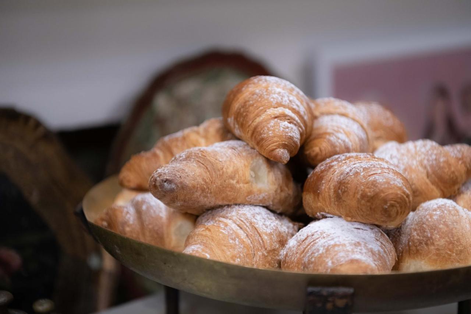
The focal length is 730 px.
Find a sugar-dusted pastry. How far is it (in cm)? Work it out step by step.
Position in the image: (225, 180)
Edges: (151, 177), (298, 186)
Size in the image = √((298 - 151)² + (186 - 177)²) = 147 px
Physical size ≈ 12.5 cm
Depth = focal length · physical size / size in the image = 730 · 12.5 / 147 = 62.1 cm
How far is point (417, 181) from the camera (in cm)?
63.8
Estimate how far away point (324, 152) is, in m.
0.646
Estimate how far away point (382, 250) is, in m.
0.563
